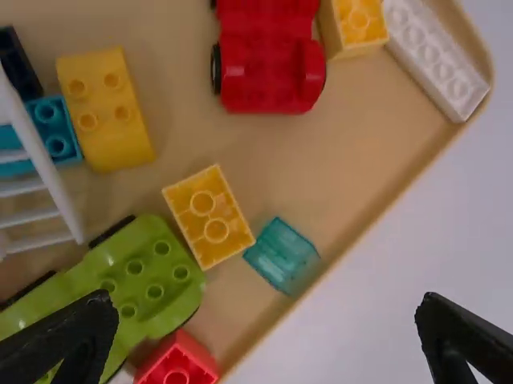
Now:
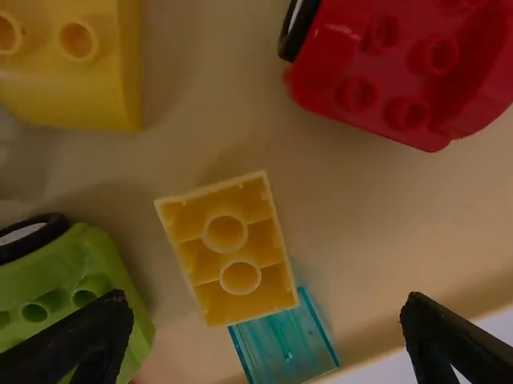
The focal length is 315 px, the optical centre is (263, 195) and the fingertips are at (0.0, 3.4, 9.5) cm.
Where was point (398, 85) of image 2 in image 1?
[273, 86]
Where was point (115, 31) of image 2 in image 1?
[135, 103]
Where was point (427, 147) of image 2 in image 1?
[301, 111]
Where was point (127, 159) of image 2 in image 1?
[153, 177]
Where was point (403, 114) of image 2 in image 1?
[282, 97]
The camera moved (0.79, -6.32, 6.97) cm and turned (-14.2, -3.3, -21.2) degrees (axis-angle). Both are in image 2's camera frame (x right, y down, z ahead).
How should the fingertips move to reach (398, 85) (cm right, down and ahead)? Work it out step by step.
Same point in image 1: (273, 86)
Lens distortion: small
With the camera's turn undone = (273, 86) rotated by (14.2, 3.3, 21.2) degrees = (353, 6)
Shift in y = 6 - 85 = -79 px
Pixels from centre = 6 - 195 = -189 px
Depth = (focal length · move down - pixels from centre · move ahead) / shift = (315 · (-6.32) - (-189) · 6.97) / (-79) = (-1990.8 - (-1317.33)) / (-79) = -673.47 / (-79) = 8.5 cm
Right of the camera = (x - centre x) · depth / focal length = (398 - 263) · 8.5 / 315 = 3.6 cm
Down from the camera = (y - centre y) · depth / focal length = (85 - 195) · 8.5 / 315 = -3.0 cm
From the fingertips = (right, down, depth) - fingertips = (3.6, -3.0, 8.5) - (0.0, 3.4, 9.5) = (3.6, -6.4, -1.0) cm
Would closing now pinch that exact spot? no
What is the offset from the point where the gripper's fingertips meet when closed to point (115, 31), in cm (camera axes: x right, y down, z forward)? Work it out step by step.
Same point in image 1: (135, 103)
Lens distortion: small
With the camera's turn undone = (135, 103) rotated by (14.2, 3.3, 21.2) degrees = (202, -29)
Shift in x = 202 - 115 = 87 px
Pixels from centre = 202 - 263 = -61 px
Depth = (focal length · move right - pixels from centre · move ahead) / shift = (315 · 0.79 - (-61) · 6.97) / 87 = (248.85 - (-425.17)) / 87 = 674.02 / 87 = 7.7 cm
Right of the camera = (x - centre x) · depth / focal length = (115 - 263) · 7.7 / 315 = -3.6 cm
Down from the camera = (y - centre y) · depth / focal length = (31 - 195) · 7.7 / 315 = -4.0 cm
From the fingertips = (right, down, depth) - fingertips = (-3.6, -4.0, 7.7) - (0.0, 3.4, 9.5) = (-3.6, -7.4, -1.8) cm
Would closing now pinch that exact spot? no
